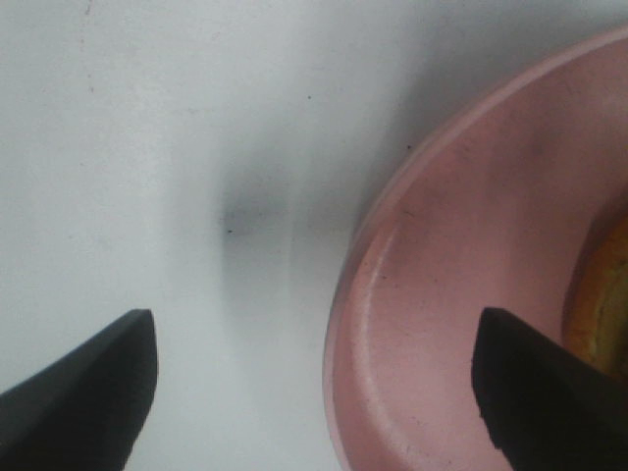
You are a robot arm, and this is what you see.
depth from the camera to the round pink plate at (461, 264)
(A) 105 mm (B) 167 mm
B
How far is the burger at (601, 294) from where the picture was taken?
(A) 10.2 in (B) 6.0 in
B
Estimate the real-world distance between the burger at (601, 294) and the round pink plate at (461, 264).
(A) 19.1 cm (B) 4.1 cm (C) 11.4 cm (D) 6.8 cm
B
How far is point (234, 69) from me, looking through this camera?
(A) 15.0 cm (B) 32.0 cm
A
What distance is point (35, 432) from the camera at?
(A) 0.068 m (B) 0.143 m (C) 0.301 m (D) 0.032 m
A
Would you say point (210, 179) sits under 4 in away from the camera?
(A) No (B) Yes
A
